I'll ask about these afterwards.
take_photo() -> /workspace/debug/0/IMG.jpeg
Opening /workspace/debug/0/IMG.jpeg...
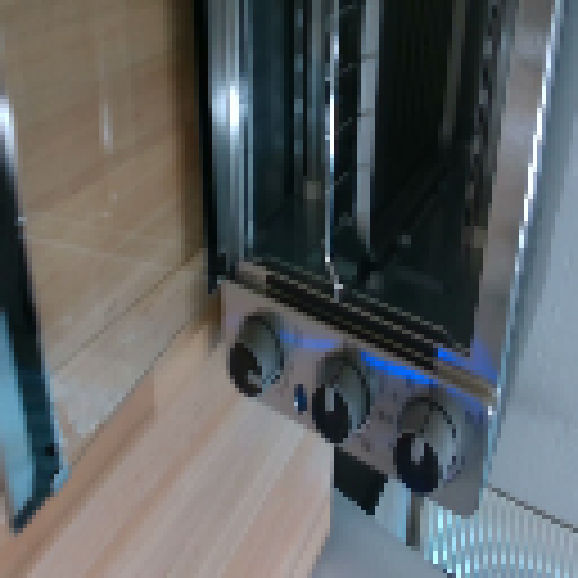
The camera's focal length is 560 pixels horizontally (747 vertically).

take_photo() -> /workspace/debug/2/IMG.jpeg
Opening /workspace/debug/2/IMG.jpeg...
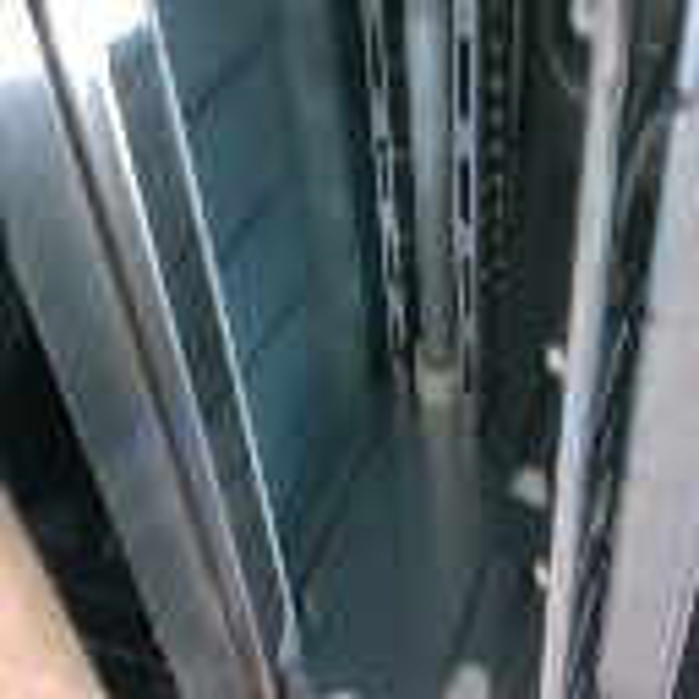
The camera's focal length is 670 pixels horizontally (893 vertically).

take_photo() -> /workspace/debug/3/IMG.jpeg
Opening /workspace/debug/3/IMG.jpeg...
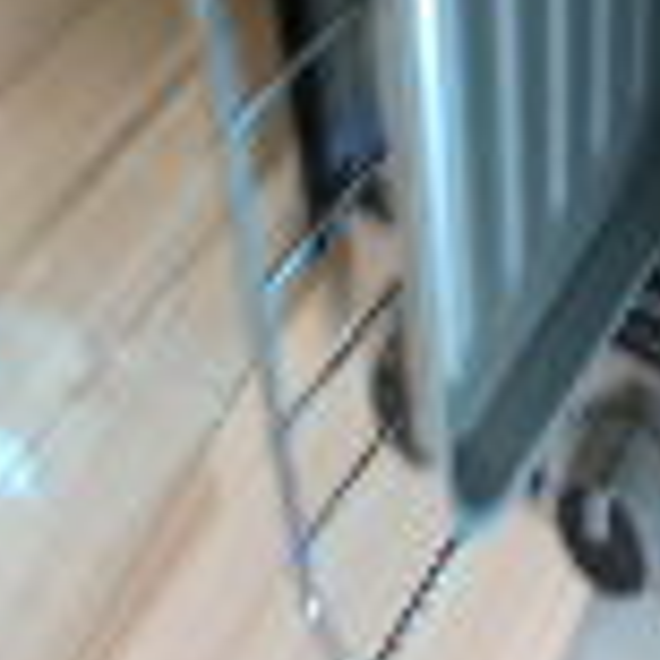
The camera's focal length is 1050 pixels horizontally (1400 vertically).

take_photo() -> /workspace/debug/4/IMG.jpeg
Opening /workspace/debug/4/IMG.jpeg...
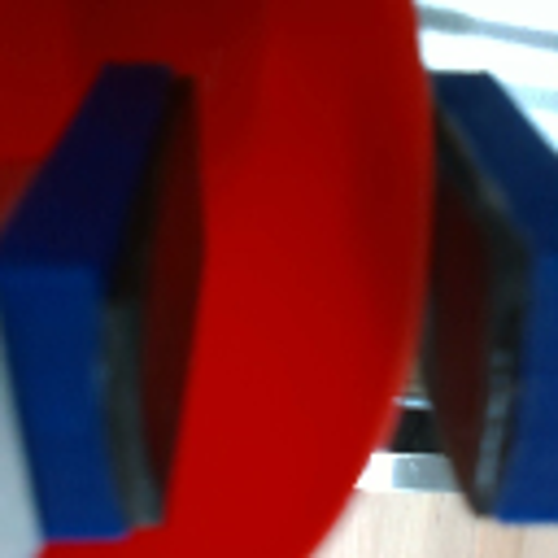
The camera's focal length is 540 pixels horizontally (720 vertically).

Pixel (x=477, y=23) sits 229 mm from the camera.
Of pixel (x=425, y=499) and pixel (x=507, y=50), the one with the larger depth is pixel (x=425, y=499).
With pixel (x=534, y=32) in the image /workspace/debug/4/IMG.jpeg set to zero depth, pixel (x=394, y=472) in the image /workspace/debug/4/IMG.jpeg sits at 86 mm.
